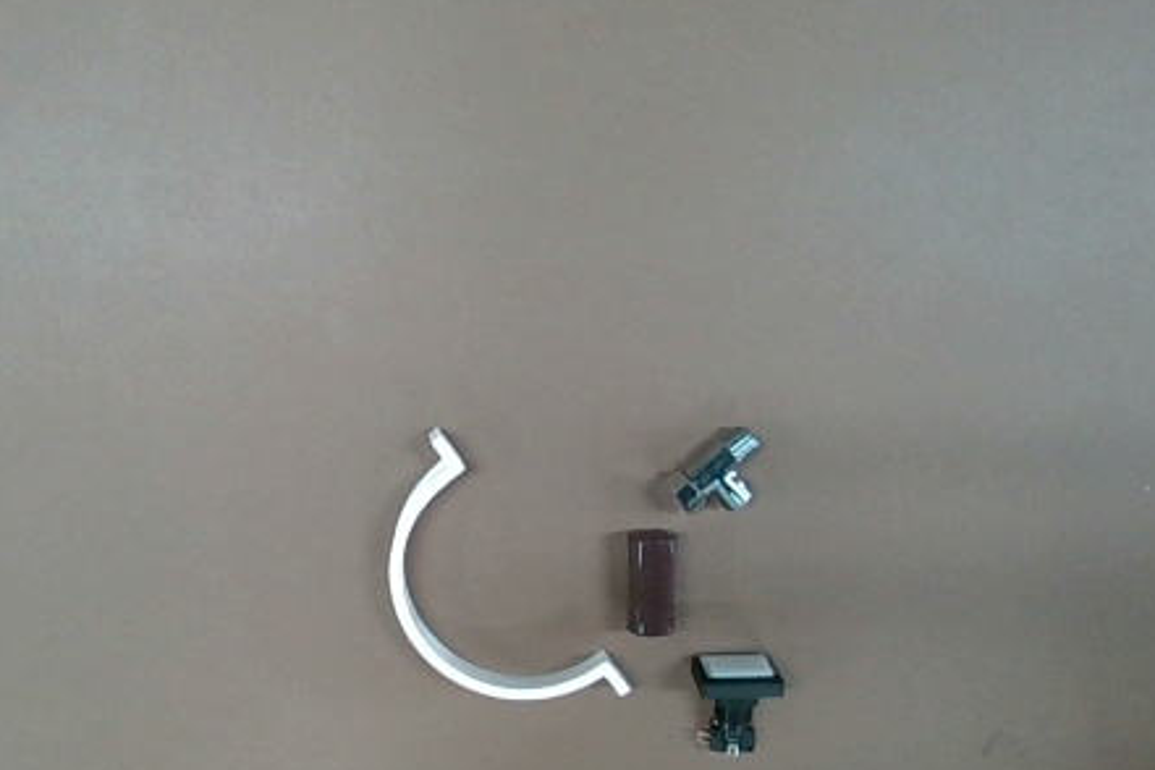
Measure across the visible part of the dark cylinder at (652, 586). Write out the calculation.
Real span ≈ 6.4 cm
Opposite edges: (652, 530), (652, 635)
Apparent span = 635 - 530 = 105 px
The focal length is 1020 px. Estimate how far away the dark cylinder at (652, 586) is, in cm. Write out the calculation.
Depth = focal length × real span / apparent span = 1020 × 6.4 / 105 = 62.2 cm
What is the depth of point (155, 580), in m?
0.64
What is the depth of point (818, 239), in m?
0.59
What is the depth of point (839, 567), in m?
0.63
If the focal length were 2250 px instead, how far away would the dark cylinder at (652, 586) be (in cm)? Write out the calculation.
Depth = focal length × real span / apparent span = 2250 × 6.4 / 105 = 137.1 cm
